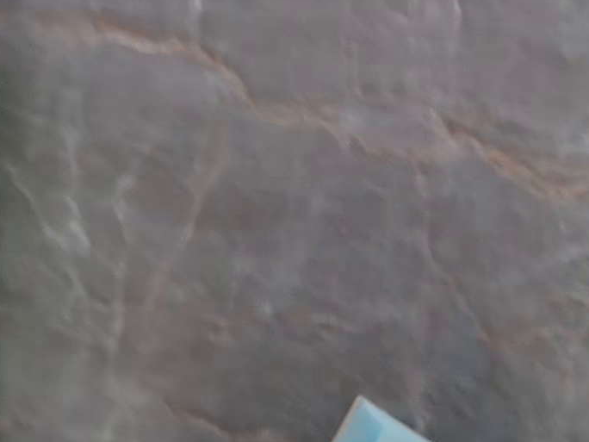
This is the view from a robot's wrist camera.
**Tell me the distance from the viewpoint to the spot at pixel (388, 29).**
About 10.1 centimetres.

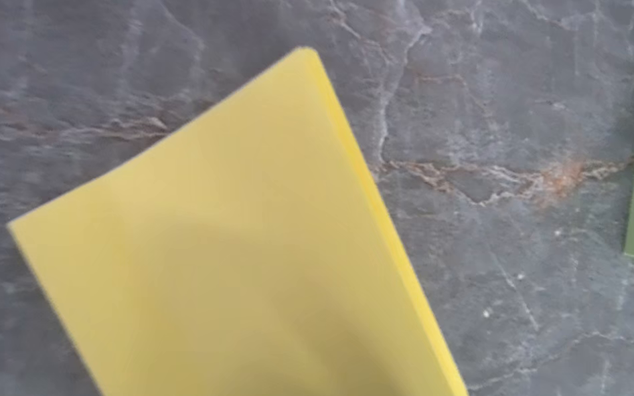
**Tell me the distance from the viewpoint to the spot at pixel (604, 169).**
About 15.2 centimetres.

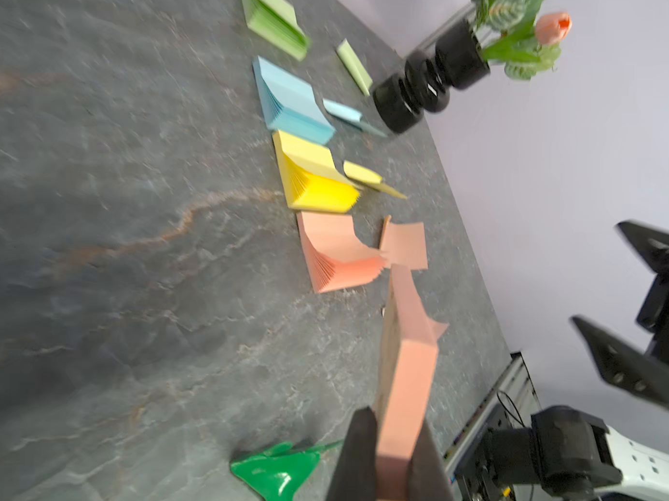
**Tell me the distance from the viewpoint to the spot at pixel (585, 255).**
About 58.4 centimetres.

